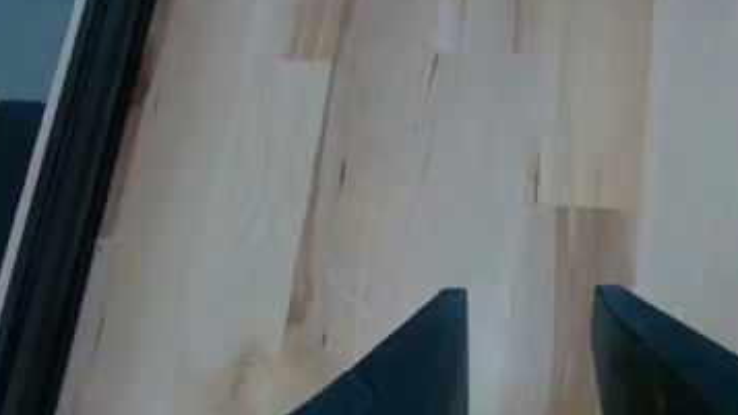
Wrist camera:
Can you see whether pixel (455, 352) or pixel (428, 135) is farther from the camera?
Pixel (428, 135)
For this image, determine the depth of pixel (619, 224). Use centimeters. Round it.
Around 24cm
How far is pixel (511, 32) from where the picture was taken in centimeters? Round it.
Around 27cm
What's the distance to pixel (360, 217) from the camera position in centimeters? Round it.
Around 27cm
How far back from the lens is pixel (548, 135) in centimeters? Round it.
Around 25cm
